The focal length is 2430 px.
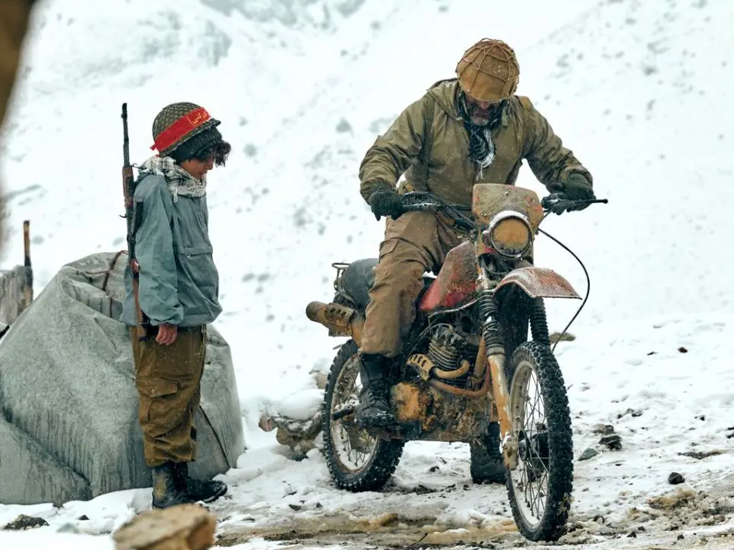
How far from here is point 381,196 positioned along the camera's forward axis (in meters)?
12.0

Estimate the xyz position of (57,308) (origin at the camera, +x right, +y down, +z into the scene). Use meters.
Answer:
(-1.81, 0.19, 14.23)

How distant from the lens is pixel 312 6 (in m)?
57.7

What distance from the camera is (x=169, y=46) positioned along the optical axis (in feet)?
173

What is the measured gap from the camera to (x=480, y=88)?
1220 cm

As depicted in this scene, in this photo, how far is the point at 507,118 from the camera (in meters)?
12.8

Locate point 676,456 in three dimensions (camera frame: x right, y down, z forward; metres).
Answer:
(1.72, 1.01, 13.51)

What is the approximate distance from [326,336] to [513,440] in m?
18.3

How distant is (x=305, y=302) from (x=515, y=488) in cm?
2117

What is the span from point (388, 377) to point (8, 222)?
2631 cm

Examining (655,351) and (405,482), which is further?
(655,351)

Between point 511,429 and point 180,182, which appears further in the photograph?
point 180,182

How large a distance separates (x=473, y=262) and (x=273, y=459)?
356cm

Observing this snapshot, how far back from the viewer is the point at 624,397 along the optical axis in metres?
16.3

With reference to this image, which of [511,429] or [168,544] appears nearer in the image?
[168,544]

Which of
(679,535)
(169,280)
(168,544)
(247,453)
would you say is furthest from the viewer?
(247,453)

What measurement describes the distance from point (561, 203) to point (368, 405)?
1.76m

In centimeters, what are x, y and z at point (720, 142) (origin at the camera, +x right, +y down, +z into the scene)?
(504, -190, 3466)

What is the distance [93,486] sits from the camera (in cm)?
1341

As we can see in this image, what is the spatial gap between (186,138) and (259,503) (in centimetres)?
209

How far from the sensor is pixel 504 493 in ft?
42.8

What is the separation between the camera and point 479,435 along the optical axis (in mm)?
12845

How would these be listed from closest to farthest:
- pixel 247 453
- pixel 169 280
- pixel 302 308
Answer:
pixel 169 280 < pixel 247 453 < pixel 302 308
